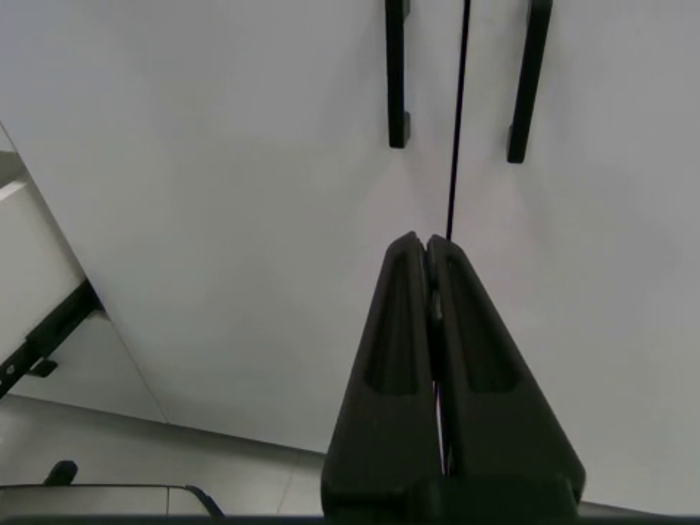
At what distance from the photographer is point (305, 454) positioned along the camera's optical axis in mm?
754

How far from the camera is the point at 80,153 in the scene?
42.0 cm

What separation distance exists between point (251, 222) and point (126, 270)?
6.97 inches

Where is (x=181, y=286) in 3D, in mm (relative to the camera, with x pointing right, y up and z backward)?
(-169, -25, -497)

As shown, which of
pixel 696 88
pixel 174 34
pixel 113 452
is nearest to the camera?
pixel 696 88

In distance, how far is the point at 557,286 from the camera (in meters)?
0.36

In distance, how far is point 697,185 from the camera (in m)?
0.28

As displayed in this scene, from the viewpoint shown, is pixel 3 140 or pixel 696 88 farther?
pixel 3 140

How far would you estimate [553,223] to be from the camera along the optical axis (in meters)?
0.33

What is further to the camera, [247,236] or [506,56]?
[247,236]

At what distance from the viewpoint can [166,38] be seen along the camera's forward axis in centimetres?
32.9

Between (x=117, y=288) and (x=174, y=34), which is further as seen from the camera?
(x=117, y=288)

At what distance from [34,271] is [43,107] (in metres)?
0.18

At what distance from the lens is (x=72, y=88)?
1.242 ft

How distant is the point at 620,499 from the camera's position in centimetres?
52.6

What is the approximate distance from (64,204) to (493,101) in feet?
1.32

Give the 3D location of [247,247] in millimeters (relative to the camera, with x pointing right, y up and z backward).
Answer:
(-90, 13, -434)

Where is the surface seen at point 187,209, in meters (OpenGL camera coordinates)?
(-0.139, 0.046, -0.425)

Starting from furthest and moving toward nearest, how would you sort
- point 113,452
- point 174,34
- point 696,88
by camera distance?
1. point 113,452
2. point 174,34
3. point 696,88

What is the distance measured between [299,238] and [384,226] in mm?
78

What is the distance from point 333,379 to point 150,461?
42.5 cm

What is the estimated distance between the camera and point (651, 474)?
48.0cm

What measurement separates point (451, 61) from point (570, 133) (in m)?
0.09
